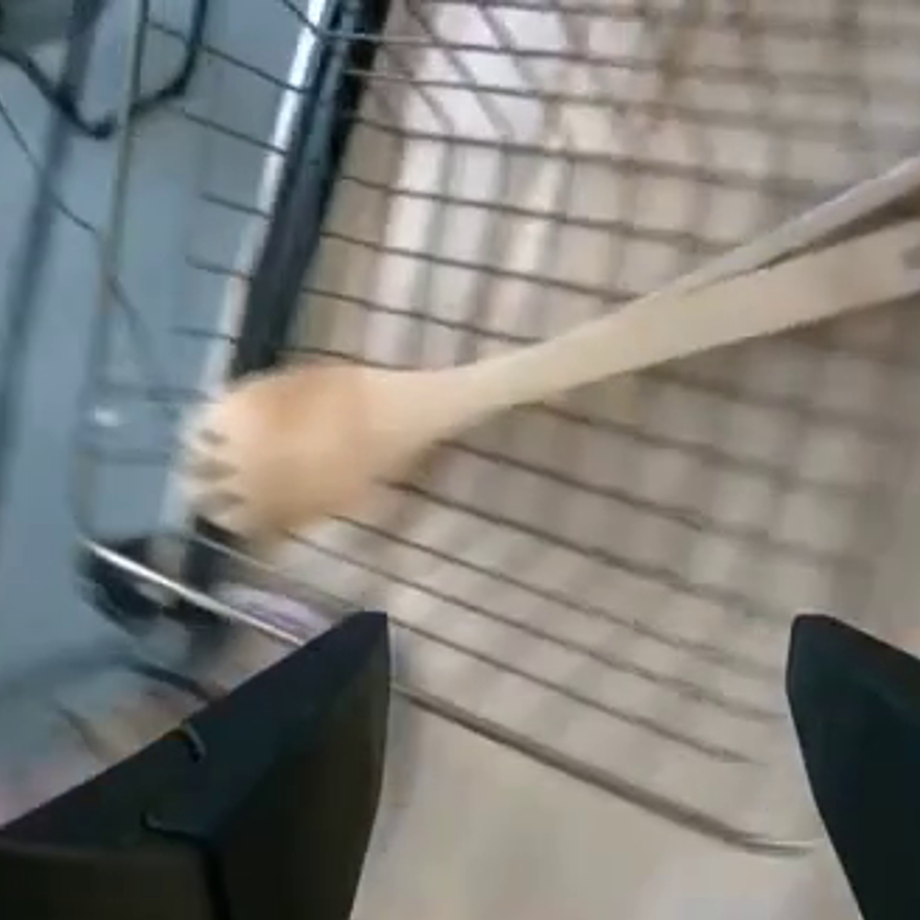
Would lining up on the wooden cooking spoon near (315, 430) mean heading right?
No.
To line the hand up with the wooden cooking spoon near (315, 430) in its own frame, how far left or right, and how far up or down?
Left: 8.2 centimeters, down: 3.2 centimeters.
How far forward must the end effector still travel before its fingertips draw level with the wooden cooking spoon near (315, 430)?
23.5 centimeters.
